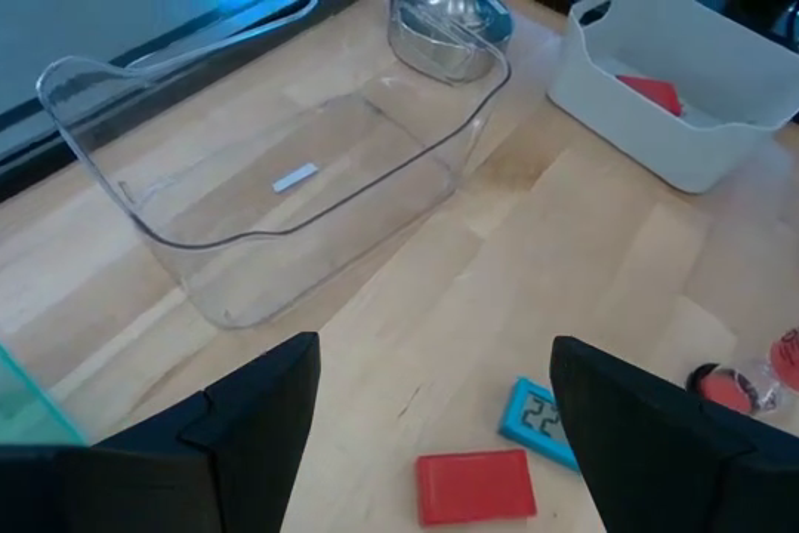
Question: the red block at (474,486) less than 33 centimeters from the end effector fingertips
Yes or no?
Answer: yes

